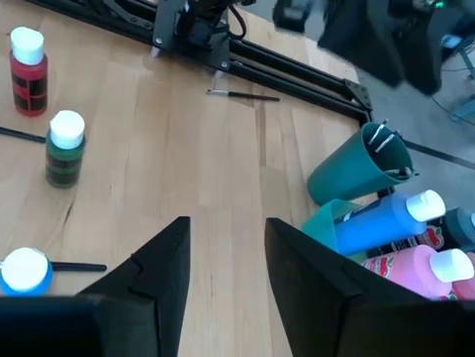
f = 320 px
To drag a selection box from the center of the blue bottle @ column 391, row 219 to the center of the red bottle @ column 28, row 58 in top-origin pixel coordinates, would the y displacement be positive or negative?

negative

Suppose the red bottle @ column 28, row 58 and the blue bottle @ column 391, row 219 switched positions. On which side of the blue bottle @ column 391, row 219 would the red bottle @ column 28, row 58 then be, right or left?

right

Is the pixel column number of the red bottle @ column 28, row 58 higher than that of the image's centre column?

no

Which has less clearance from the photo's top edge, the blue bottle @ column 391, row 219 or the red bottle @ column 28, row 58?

the red bottle

